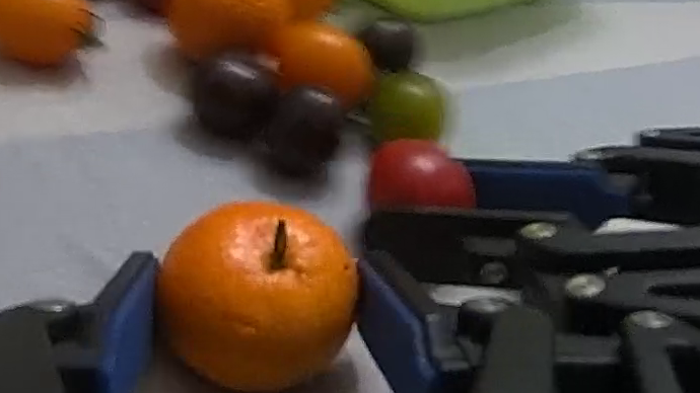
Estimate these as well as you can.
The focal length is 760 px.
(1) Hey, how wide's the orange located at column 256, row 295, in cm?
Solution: 3.7cm
